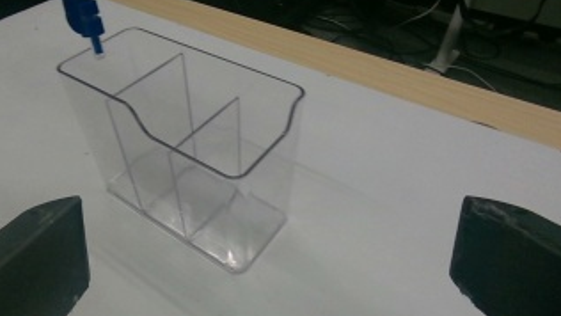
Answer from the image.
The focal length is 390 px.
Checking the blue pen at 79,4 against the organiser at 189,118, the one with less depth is the blue pen.
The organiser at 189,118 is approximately 13 cm in width.
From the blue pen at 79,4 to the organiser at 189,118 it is 10 cm.
